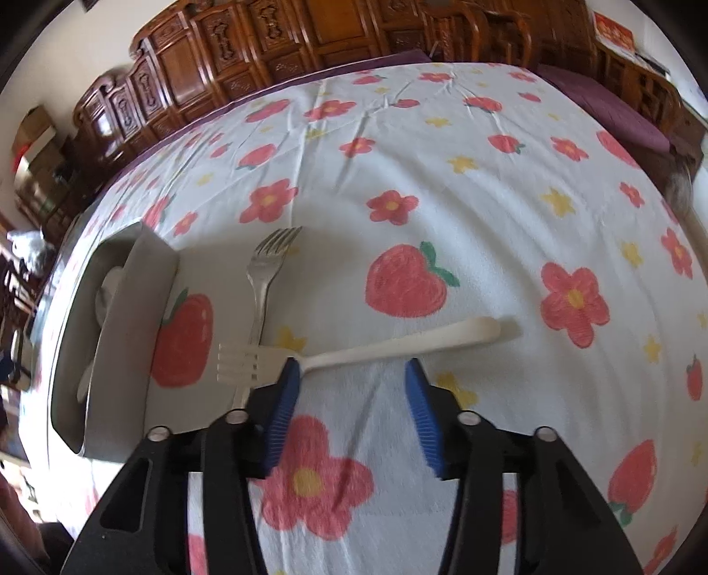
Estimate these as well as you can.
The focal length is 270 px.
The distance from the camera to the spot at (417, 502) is 3.9 inches.
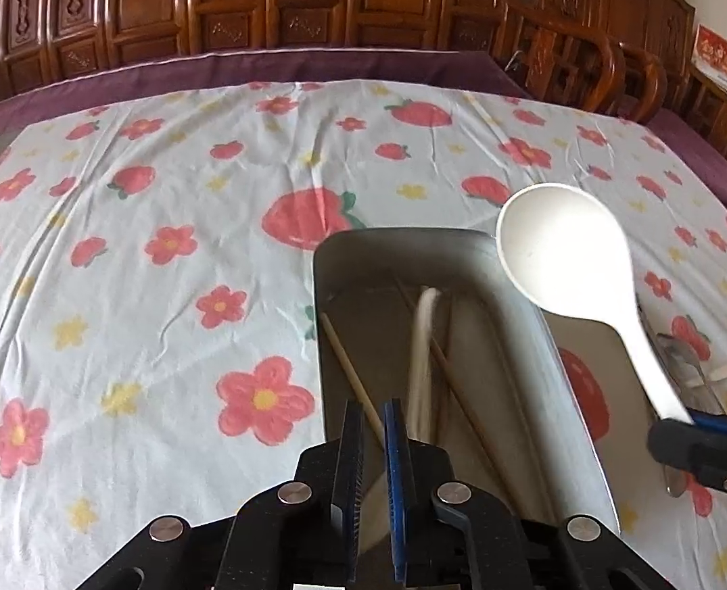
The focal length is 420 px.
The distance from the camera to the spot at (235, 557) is 2.3 inches.
